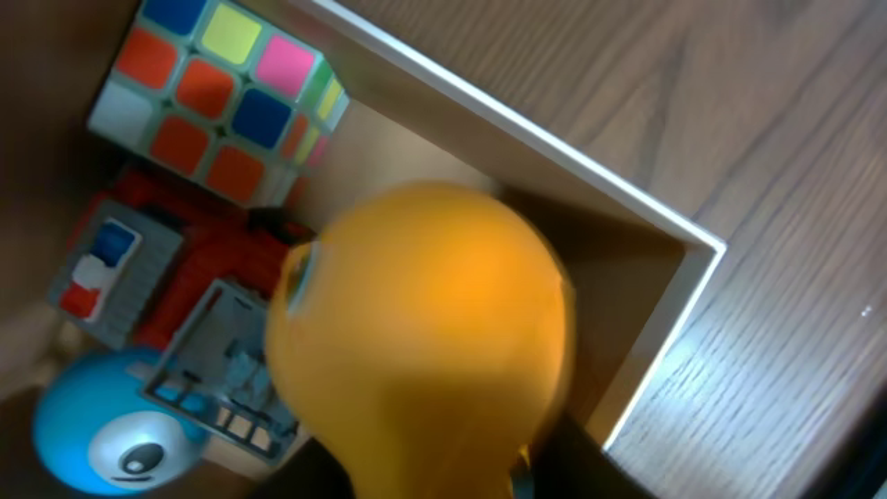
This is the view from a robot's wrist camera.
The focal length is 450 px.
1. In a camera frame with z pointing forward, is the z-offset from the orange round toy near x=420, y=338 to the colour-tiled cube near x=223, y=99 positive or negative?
positive
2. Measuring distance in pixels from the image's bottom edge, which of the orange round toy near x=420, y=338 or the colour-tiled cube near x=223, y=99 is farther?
the colour-tiled cube
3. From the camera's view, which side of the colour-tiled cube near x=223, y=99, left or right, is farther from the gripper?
left
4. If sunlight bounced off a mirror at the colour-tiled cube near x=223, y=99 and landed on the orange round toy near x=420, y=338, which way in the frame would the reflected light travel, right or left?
right
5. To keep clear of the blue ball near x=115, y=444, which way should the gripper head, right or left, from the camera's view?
right
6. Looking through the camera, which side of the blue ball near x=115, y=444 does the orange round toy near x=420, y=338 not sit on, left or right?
left
